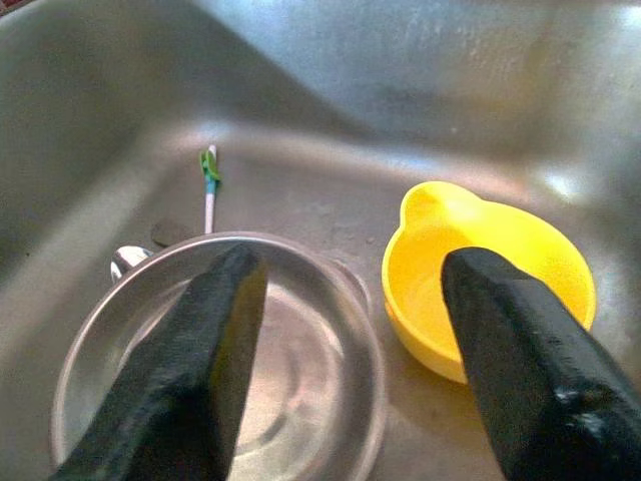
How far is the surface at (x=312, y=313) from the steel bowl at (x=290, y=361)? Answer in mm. It comes to 28 millimetres.
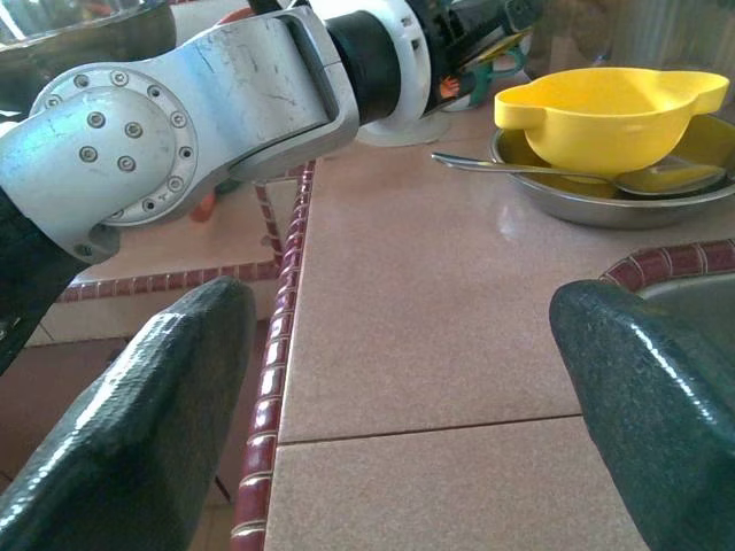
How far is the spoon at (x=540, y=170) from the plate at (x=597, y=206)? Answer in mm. It comes to 47 millimetres.
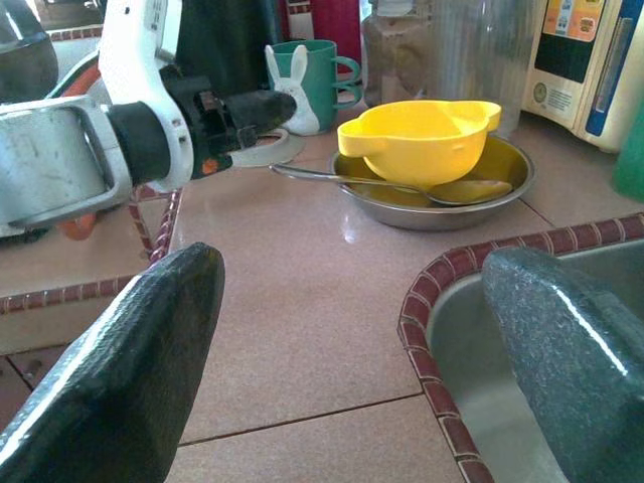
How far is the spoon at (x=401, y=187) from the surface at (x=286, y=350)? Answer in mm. It comes to 165 millimetres.
